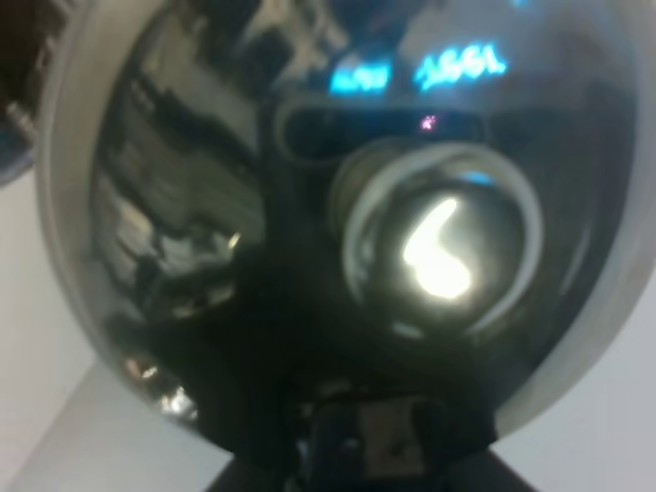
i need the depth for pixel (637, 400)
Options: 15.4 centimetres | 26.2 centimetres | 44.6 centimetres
44.6 centimetres
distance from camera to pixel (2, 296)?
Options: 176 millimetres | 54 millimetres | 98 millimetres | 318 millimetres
318 millimetres
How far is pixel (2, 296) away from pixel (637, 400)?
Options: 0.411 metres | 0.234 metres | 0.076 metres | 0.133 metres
0.411 metres
